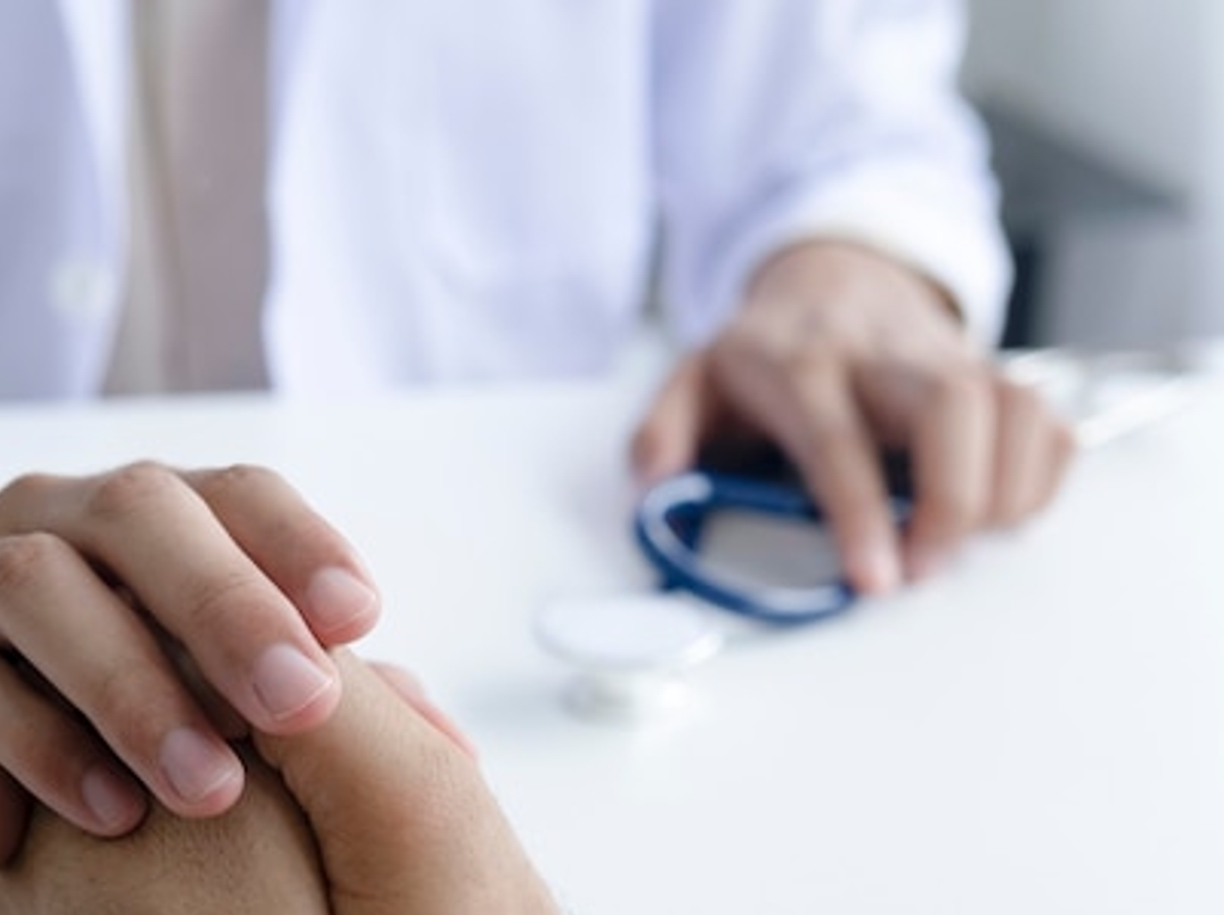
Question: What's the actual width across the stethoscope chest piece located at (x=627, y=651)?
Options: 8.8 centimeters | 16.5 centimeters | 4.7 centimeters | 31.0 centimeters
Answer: 4.7 centimeters

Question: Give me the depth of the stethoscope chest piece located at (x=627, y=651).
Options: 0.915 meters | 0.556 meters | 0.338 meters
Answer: 0.915 meters

